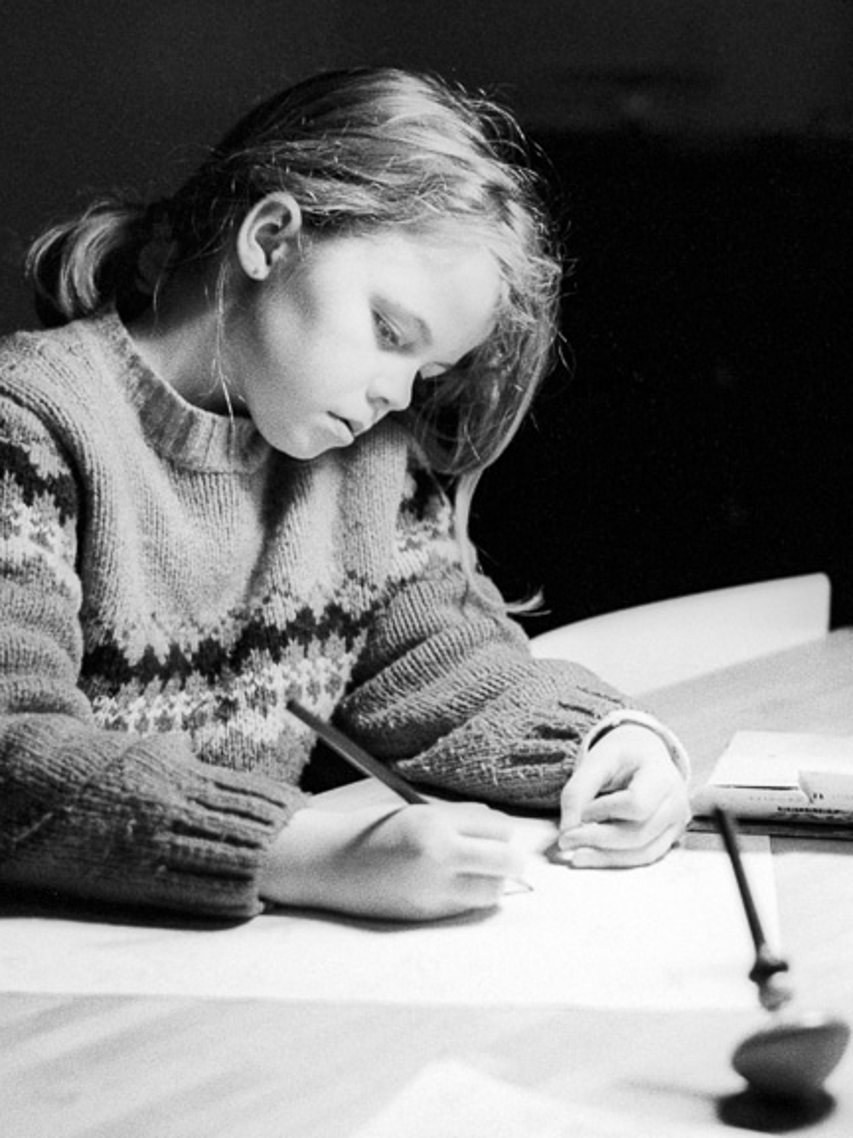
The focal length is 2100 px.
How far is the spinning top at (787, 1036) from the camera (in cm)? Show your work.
Edges: (730, 819), (751, 1094)
Real span across the view ≈ 11.0 cm
Span in pixels = √((751 - 730)² + (1094 - 819)²) = 276 px
Distance from the camera = focal length × real span / span in pixels = 2100 × 11.0 / 276 = 83.7 cm
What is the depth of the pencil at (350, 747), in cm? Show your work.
Edges: (286, 705), (422, 805)
Real span across the view ≈ 8.9 cm
Span in pixels = √((422 - 286)² + (805 - 705)²) = 169 px
Distance from the camera = focal length × real span / span in pixels = 2100 × 8.9 / 169 = 110.6 cm
